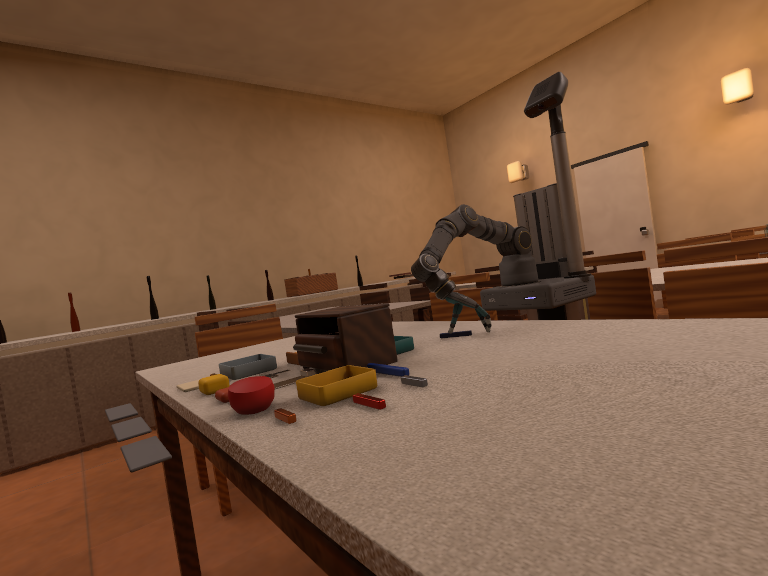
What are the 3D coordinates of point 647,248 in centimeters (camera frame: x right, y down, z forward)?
(359.4, -53.9, 565.9)

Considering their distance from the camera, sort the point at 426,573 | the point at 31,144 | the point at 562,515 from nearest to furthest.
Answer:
the point at 426,573, the point at 562,515, the point at 31,144

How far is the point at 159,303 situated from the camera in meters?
5.05

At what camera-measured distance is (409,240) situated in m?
7.56

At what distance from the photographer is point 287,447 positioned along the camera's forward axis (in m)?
0.54

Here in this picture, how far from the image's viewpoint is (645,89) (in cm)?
553.1

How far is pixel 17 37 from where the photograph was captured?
431.1 centimetres

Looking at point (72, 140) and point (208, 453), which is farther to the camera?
point (72, 140)

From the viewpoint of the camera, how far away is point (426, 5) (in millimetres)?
4795

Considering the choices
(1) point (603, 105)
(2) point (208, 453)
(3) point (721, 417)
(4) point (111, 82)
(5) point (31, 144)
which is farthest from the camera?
(1) point (603, 105)

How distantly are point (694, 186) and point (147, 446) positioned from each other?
649.4 centimetres

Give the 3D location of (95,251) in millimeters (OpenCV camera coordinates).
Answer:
(-3265, -413, 4696)

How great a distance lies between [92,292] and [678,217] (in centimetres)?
723.3

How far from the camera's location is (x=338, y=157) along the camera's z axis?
6.76 m

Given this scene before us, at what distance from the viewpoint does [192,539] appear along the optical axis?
4.798ft

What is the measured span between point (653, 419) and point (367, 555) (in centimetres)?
34.2

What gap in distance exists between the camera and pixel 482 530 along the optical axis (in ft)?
1.02

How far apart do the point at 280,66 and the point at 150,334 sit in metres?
4.05

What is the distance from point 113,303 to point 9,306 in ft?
2.92

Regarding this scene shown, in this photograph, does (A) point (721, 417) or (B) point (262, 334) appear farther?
(B) point (262, 334)

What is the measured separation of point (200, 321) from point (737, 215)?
6014 mm

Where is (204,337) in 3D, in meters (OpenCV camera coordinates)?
(-0.814, 0.224, 1.881)
